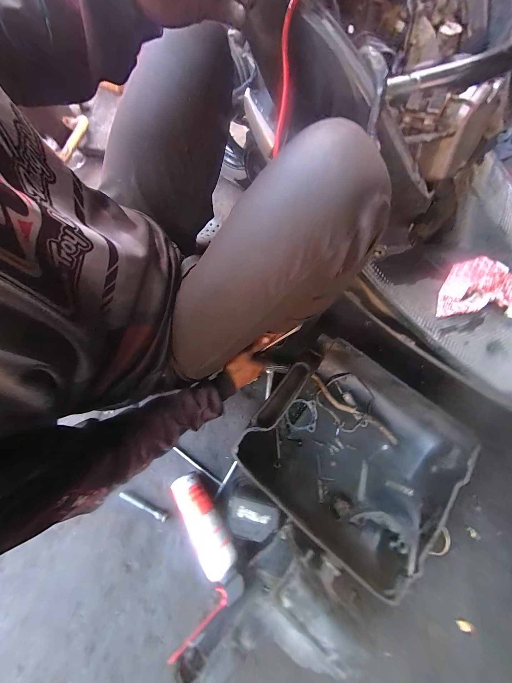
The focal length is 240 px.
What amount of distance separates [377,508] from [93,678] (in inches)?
28.26

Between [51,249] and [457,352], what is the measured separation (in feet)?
1.866

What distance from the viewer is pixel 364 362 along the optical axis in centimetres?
56.5

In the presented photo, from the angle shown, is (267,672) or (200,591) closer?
(200,591)

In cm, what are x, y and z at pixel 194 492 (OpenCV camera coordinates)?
(-14.0, 34.5, 54.8)

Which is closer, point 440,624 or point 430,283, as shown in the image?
point 430,283

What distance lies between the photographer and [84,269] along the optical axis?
0.225 meters

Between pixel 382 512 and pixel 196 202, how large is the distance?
0.760 m

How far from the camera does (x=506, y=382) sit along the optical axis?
0.404 meters

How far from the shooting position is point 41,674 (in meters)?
0.508

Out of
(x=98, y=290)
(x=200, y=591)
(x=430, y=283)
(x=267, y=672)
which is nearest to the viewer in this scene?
(x=98, y=290)

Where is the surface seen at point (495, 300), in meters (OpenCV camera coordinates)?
(0.411, -0.070, 0.411)

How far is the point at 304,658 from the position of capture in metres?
0.414

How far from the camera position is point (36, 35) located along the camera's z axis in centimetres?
24.3

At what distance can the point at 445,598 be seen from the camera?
549 mm

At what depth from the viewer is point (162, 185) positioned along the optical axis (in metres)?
0.444

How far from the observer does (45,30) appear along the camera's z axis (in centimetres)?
23.9

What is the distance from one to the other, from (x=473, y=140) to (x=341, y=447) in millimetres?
666

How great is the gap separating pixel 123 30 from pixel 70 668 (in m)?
1.085

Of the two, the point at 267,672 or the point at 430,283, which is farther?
the point at 267,672

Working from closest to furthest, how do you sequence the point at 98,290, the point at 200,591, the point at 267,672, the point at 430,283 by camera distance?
the point at 98,290, the point at 430,283, the point at 200,591, the point at 267,672

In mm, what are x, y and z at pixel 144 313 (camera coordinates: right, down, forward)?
(-149, -37, 318)

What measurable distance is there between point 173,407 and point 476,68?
560 mm
